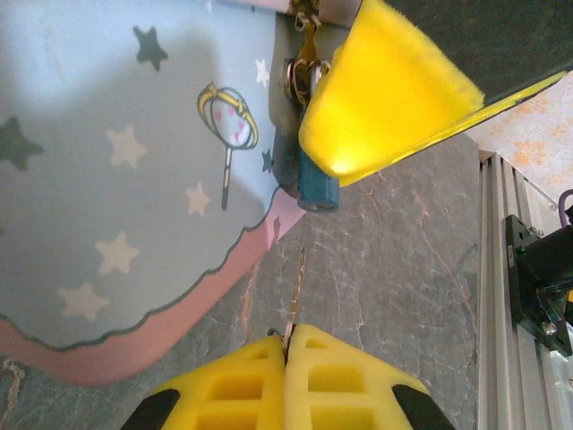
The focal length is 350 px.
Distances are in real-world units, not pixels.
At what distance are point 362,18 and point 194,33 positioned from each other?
3.6cm

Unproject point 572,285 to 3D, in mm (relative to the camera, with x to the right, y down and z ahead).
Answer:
(309, 74, 372)

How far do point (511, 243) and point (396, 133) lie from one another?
1.451 ft

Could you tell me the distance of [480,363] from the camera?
0.282m

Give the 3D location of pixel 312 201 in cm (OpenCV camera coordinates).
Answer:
(0.8, -0.4, 9.0)

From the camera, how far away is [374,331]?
24.3 centimetres

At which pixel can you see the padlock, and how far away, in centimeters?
[316, 184], 8.9 centimeters

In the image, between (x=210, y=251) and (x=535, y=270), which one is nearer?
(x=210, y=251)

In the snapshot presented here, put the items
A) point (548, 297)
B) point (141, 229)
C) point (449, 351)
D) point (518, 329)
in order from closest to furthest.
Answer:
1. point (141, 229)
2. point (449, 351)
3. point (518, 329)
4. point (548, 297)

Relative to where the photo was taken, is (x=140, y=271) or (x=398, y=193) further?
(x=398, y=193)

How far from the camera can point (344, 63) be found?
0.258ft

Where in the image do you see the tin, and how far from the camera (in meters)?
(115, 179), 0.056 meters

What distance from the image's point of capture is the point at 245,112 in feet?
0.269

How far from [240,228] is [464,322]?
0.289m

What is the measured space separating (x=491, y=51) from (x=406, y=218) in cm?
29.2

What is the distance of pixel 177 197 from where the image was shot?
67 millimetres

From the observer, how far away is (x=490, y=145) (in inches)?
25.74

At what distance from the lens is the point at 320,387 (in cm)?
6.9

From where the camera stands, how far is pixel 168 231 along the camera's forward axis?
2.59 inches
